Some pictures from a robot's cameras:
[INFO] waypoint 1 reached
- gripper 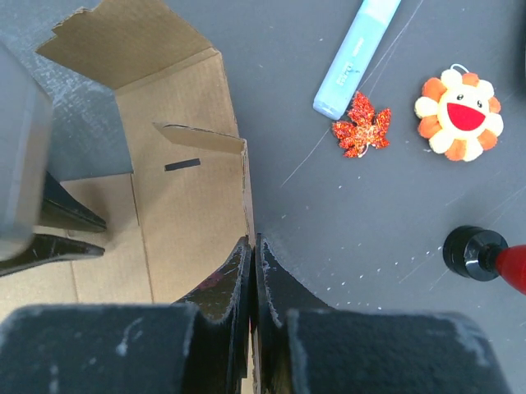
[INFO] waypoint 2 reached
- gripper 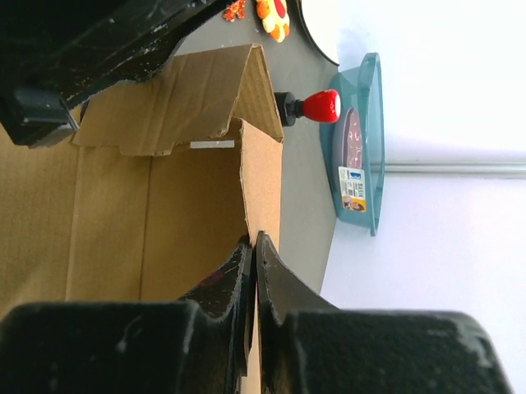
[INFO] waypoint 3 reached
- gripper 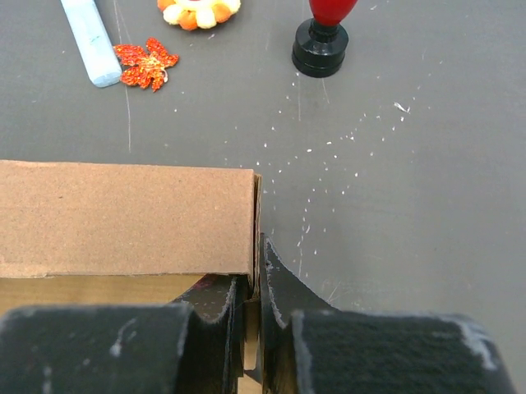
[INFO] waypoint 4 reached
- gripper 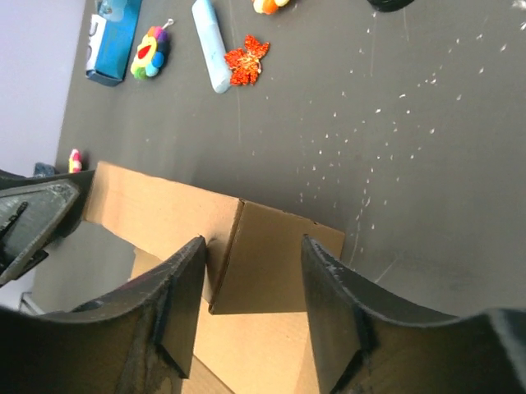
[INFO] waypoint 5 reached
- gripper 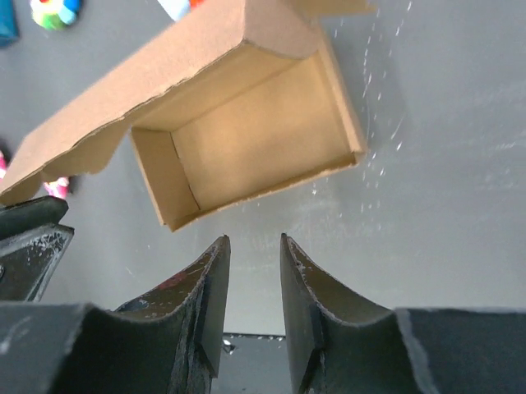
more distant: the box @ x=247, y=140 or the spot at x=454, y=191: The box @ x=247, y=140
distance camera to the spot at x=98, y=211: 40.1 cm
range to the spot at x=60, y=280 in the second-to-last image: 54.8 cm
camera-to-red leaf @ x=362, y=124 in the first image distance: 23.2 cm
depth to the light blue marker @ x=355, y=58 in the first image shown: 22.0 cm
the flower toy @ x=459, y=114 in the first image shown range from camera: 23.0 cm
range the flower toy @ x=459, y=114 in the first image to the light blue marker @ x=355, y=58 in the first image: 8.6 cm
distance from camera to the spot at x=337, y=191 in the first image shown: 24.1 cm
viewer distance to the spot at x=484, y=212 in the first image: 26.1 cm
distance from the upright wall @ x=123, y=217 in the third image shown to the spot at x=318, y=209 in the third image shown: 13.4 cm
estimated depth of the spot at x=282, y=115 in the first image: 23.1 cm
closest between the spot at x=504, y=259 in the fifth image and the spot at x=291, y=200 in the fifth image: The spot at x=504, y=259 in the fifth image
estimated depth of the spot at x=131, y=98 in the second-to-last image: 46.0 cm
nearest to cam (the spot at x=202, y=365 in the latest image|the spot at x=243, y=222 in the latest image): The spot at x=202, y=365 in the latest image
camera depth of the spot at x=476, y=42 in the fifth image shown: 20.9 cm
